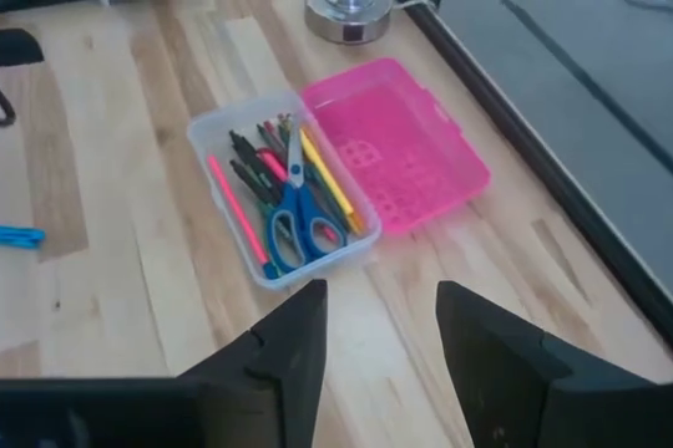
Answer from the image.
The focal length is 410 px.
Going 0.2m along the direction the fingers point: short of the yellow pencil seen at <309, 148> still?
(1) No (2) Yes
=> (2) Yes
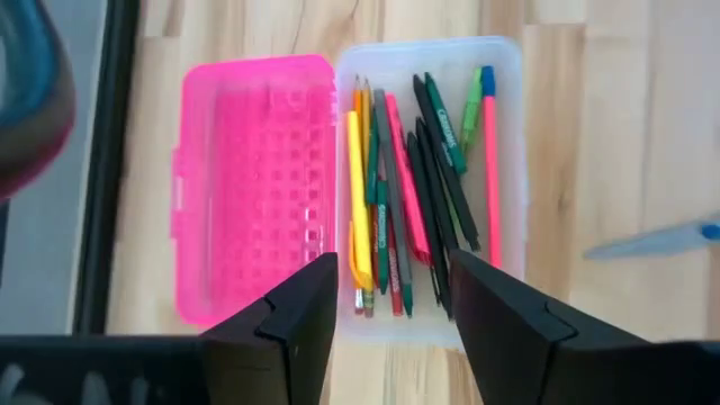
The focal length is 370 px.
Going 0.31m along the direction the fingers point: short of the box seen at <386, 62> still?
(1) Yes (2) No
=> (2) No
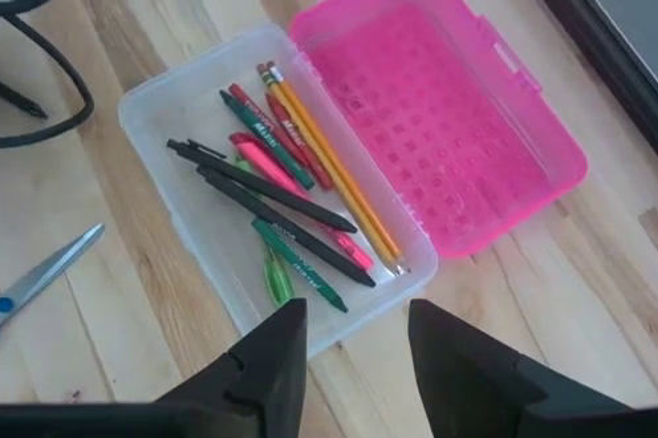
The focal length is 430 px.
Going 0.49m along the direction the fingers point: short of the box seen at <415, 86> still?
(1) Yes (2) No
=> (2) No
